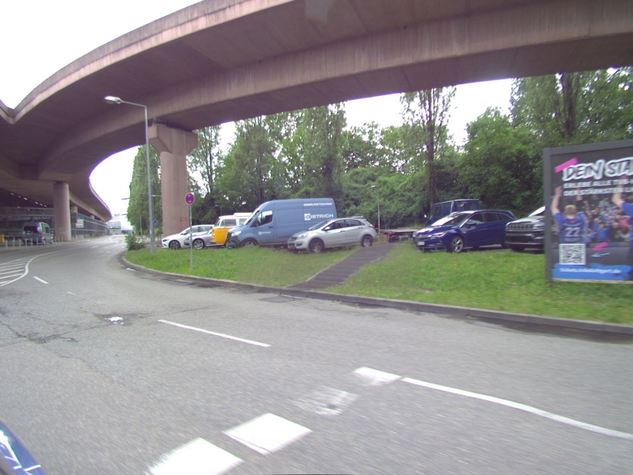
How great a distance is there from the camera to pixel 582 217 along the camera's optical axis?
26.2 feet

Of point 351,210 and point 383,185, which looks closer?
point 351,210

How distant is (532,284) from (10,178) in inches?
2685

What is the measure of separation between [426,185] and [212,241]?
21.2 m

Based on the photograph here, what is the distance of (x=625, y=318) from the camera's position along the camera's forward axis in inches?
238

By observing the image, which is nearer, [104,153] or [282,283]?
[282,283]

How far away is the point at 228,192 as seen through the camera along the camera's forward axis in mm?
48658

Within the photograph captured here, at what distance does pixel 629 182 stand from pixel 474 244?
663cm

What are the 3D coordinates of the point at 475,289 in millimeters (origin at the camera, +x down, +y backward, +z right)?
(1132, -8878, 3559)

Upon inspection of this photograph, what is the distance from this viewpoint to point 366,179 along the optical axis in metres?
44.5

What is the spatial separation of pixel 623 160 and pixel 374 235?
1184 centimetres

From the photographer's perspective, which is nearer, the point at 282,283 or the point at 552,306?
the point at 552,306

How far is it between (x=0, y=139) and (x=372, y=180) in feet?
137

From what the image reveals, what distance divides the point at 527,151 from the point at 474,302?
2963cm

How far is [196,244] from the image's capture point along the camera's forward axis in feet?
78.9

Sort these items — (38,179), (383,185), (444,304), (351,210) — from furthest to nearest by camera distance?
1. (38,179)
2. (383,185)
3. (351,210)
4. (444,304)

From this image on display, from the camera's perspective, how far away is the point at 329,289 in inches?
390

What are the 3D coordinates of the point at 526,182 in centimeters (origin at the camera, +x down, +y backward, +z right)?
(-461, -3397, 1800)

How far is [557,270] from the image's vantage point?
27.0 feet

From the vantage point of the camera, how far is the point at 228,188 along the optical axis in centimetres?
5022

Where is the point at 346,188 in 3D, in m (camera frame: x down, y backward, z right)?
(-4.95, -41.03, 3.11)

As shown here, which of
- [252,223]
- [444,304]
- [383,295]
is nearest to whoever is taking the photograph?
[444,304]

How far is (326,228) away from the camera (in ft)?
59.0
